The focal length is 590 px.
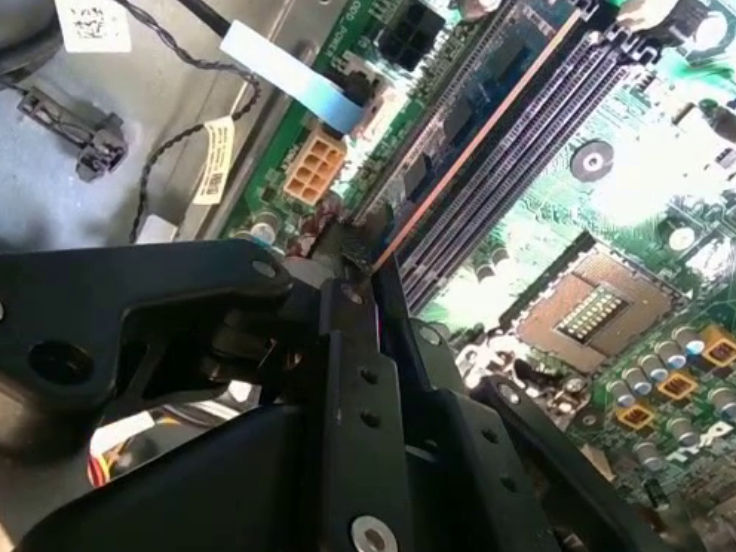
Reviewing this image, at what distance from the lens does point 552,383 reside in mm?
214

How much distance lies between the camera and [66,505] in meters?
0.058

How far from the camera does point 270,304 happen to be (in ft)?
0.351

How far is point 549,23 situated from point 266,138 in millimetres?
80

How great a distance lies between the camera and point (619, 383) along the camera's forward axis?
21.6 cm

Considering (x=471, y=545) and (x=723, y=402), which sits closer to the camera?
(x=471, y=545)

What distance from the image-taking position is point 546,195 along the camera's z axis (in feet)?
0.583

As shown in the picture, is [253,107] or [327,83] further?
[253,107]

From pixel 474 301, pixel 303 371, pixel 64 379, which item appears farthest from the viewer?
pixel 474 301

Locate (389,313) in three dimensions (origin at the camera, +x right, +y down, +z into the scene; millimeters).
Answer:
(5, 9, 135)

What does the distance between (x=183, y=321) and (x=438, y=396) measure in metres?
0.046

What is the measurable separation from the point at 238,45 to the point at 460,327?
116 millimetres

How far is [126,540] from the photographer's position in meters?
0.056

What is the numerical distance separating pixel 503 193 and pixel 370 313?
68 millimetres

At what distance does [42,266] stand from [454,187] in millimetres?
116

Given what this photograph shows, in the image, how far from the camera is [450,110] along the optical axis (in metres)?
0.154

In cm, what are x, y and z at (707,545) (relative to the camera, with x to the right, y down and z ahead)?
(13.8, 11.0, 24.1)

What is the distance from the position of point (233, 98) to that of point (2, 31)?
0.217 ft

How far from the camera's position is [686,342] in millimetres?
201

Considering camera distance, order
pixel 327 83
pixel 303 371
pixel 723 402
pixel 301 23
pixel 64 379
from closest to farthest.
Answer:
pixel 64 379 < pixel 303 371 < pixel 327 83 < pixel 301 23 < pixel 723 402

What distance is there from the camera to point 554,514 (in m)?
0.102

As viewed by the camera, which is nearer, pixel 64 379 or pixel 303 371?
pixel 64 379

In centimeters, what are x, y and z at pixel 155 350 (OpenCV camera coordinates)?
(-3.4, 1.2, 9.2)
